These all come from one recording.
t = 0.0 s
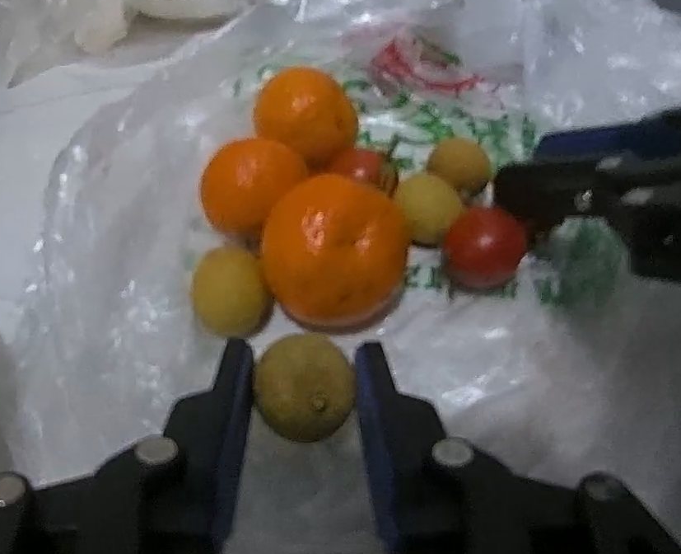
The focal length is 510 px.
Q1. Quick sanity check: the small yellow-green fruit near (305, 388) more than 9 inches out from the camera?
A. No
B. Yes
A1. A

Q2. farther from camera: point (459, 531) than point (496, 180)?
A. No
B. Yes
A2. A

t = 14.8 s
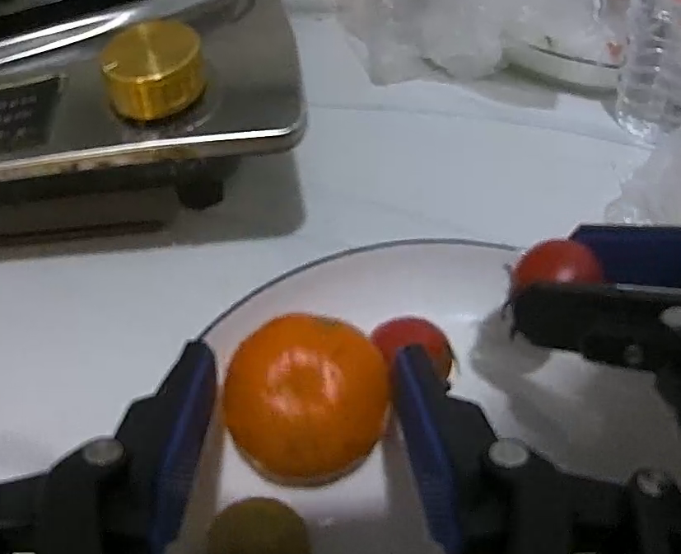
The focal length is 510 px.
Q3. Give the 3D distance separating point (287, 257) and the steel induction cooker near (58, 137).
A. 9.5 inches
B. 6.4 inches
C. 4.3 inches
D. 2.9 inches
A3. C

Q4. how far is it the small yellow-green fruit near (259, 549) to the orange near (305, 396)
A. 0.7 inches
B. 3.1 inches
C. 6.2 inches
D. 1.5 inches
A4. D

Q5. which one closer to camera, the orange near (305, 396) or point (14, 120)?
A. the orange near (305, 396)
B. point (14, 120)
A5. A

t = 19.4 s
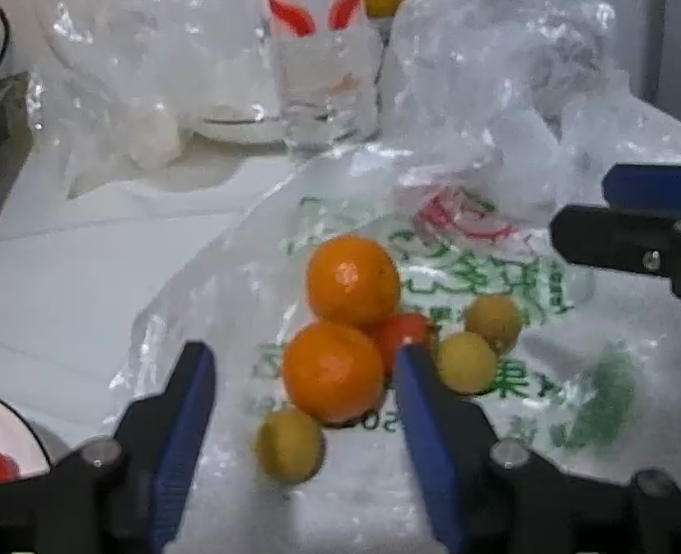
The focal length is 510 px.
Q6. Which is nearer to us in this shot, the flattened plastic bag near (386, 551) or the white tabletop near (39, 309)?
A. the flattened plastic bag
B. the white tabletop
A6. A

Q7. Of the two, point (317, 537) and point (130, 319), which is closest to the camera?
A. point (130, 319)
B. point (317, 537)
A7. B

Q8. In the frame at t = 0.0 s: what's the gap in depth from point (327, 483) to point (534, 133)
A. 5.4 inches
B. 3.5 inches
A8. B

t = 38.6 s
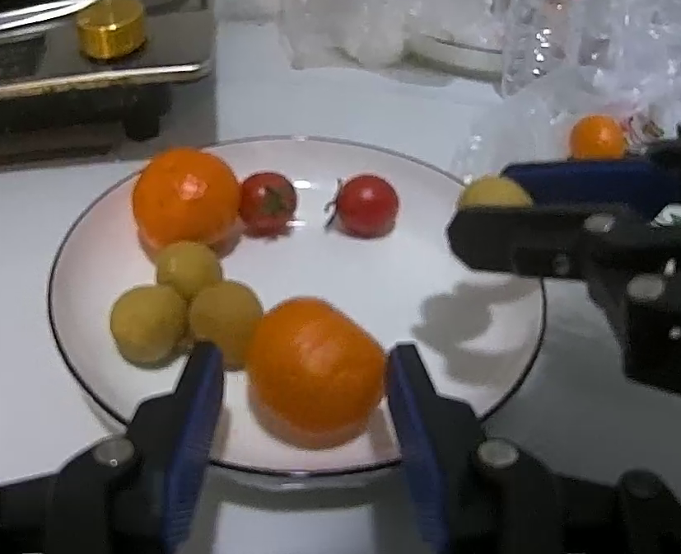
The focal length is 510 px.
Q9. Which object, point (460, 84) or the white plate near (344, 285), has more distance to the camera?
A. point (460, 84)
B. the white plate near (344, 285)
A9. A

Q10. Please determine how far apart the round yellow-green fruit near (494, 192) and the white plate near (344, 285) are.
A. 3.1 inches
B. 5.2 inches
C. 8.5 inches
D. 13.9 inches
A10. A

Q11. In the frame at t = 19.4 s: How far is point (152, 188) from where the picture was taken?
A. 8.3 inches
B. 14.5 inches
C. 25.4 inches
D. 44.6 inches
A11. B

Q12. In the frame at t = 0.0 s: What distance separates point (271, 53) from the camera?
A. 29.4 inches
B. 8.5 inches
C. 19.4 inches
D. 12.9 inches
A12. B

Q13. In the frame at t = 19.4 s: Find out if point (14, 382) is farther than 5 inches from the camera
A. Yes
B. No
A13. A

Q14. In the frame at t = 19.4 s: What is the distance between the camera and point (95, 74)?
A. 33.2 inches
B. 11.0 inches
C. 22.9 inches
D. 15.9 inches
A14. B

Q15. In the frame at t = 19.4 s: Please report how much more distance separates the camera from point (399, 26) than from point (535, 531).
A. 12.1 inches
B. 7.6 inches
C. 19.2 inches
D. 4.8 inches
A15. B

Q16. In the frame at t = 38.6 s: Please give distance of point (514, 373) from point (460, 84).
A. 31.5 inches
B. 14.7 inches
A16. B

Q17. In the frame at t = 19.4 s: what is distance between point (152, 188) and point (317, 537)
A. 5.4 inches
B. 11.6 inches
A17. B

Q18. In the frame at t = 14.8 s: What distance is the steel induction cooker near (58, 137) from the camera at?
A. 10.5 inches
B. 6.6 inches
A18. B

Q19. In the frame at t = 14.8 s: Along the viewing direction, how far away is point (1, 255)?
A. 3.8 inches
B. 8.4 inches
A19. B

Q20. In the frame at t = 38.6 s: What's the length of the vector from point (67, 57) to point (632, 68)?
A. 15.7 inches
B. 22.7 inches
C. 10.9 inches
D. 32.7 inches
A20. A

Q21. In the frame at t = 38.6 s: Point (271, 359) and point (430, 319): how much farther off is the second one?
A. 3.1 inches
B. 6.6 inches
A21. A

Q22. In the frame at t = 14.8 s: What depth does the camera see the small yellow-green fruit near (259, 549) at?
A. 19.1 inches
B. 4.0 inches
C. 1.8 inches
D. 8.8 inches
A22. B

